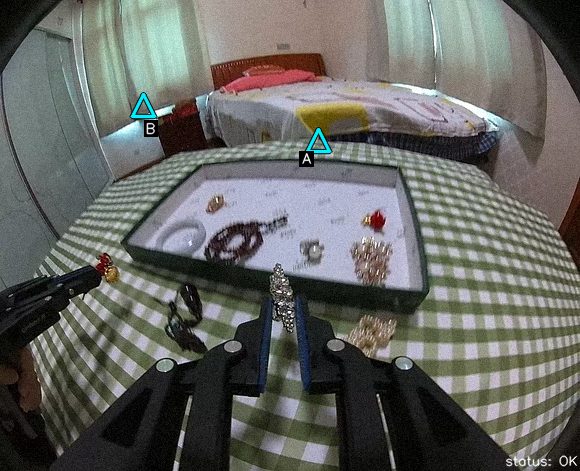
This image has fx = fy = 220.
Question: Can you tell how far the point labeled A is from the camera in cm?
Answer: 49.1

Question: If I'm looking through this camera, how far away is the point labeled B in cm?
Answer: 156.8

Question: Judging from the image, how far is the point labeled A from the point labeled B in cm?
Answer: 220.8

